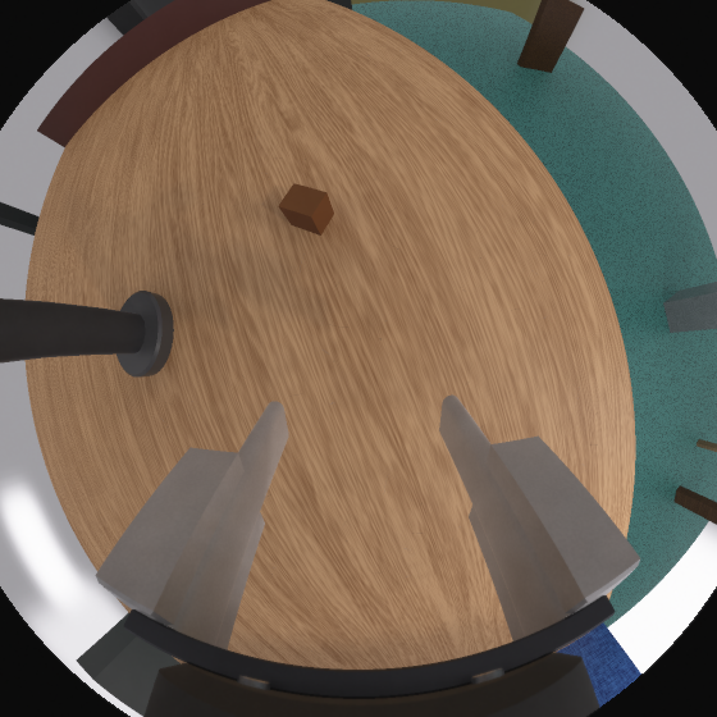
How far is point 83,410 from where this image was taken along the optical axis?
0.237m

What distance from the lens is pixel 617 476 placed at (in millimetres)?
174

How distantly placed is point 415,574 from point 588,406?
23.3 centimetres

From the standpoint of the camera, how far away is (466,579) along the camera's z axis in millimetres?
190

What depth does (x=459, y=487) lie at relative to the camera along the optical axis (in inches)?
7.59

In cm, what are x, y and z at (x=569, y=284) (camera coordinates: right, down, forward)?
(19.4, -6.8, 18.3)

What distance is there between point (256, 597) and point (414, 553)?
0.208 m

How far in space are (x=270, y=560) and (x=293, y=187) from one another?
1.138 ft

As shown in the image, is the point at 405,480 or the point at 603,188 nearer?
the point at 405,480

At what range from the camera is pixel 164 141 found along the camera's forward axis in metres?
0.226

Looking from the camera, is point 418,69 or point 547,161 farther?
point 547,161

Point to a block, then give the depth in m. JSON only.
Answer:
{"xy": [307, 209], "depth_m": 0.170}

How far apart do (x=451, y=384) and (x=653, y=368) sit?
2.082 m

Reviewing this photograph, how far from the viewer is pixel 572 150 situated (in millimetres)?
1012

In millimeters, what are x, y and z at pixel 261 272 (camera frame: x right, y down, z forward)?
(-83, -74, 207)

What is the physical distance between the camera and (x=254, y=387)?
0.681ft

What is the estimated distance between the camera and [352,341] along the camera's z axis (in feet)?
0.657

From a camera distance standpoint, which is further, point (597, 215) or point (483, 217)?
point (597, 215)
